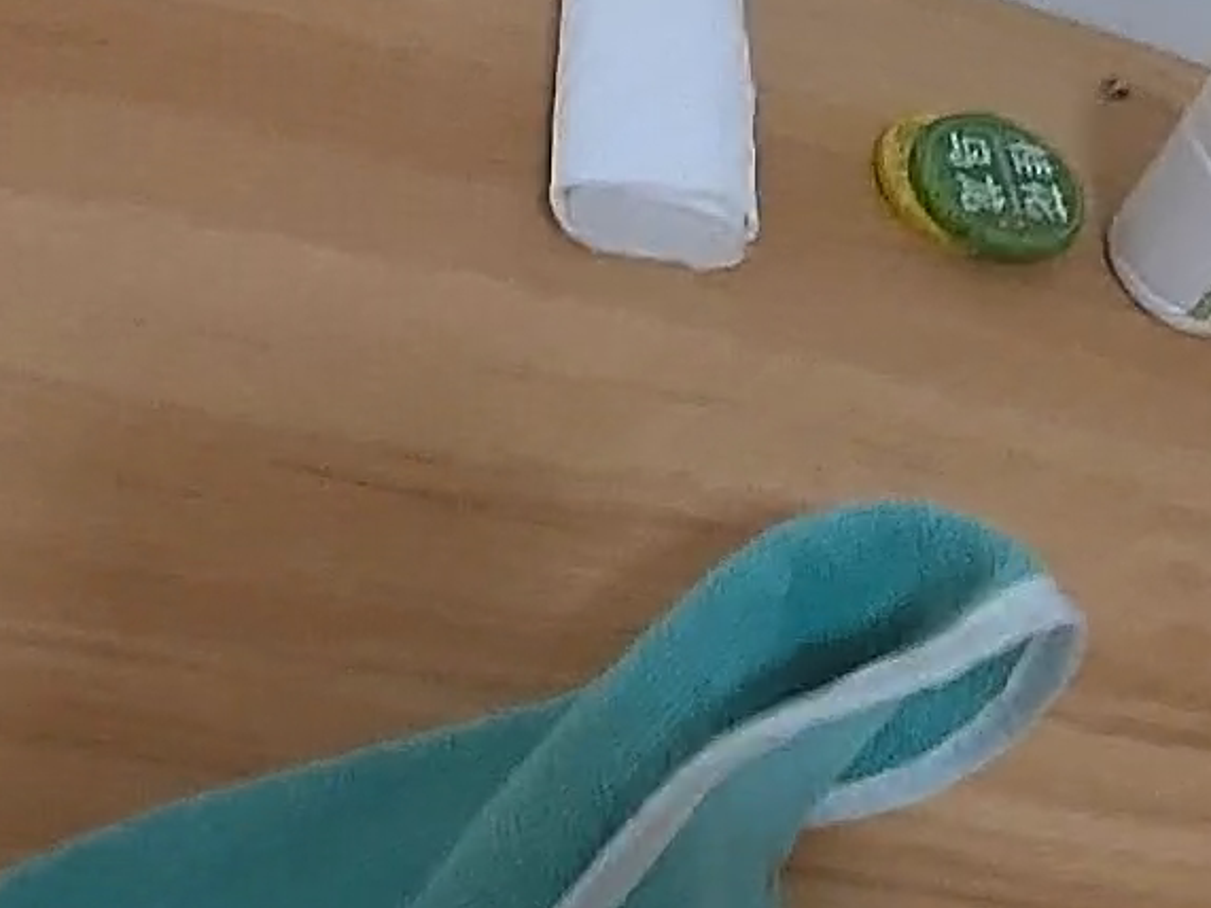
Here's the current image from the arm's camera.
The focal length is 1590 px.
With col = 1 - int(2 * x / width), which index would the green round cap @ column 987, row 191 get, column 1 or column 0?
Options: column 1 | column 0

column 0

Which direction, left or right, would you tug the green round cap @ column 987, row 191 to get it farther from the middle of the image?
Options: left | right

right

